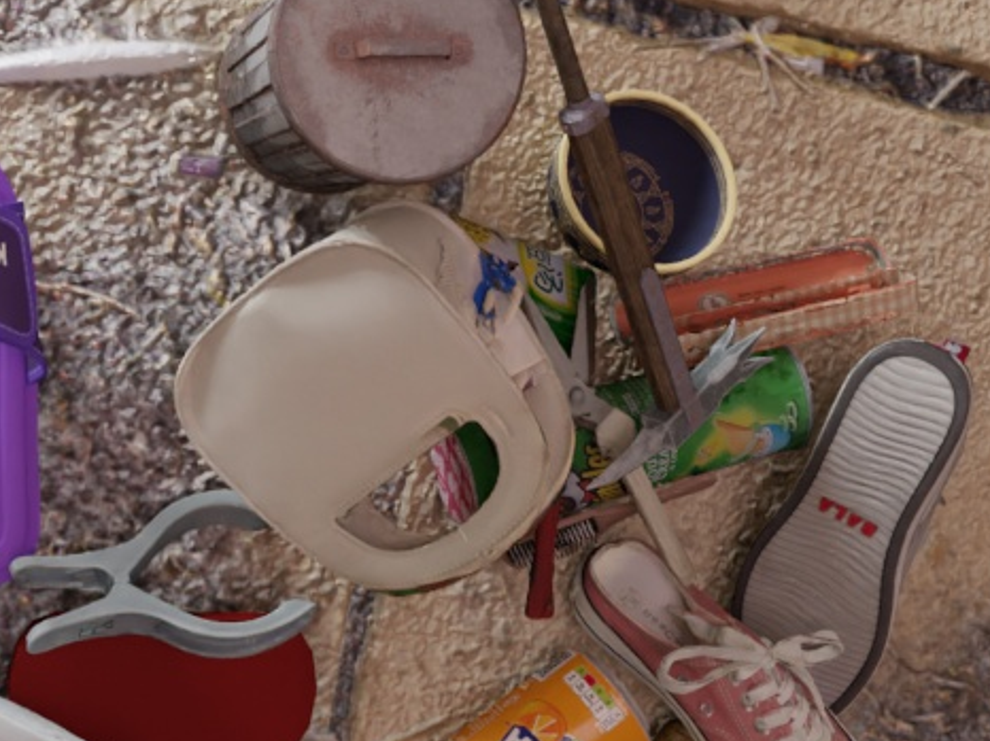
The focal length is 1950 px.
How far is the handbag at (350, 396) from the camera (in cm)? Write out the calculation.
Opposite edges: (232, 490), (512, 245)
Physical size across the view ≈ 20.6 cm
Size in pixels = √((512 − 232)² + (490 − 245)²) = 372 px
Depth = focal length × physical size ÷ size in pixels = 1950 × 20.6 ÷ 372 = 108.0 cm
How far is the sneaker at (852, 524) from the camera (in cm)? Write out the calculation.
Opposite edges: (965, 367), (813, 674)
Physical size across the view ≈ 21.0 cm
Size in pixels = √((965 − 813)² + (674 − 367)²) = 343 px
Depth = focal length × physical size ÷ size in pixels = 1950 × 21.0 ÷ 343 = 119.4 cm
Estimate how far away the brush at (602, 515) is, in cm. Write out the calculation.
Opposite edges: (514, 568), (721, 472)
Physical size across the view ≈ 13.5 cm
Size in pixels = √((721 − 514)² + (568 − 472)²) = 228 px
Depth = focal length × physical size ÷ size in pixels = 1950 × 13.5 ÷ 228 = 115.5 cm
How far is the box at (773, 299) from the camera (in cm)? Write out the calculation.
Opposite edges: (673, 324), (903, 277)
Physical size across the view ≈ 14.2 cm
Size in pixels = √((903 − 673)² + (324 − 277)²) = 235 px
Depth = focal length × physical size ÷ size in pixels = 1950 × 14.2 ÷ 235 = 117.8 cm
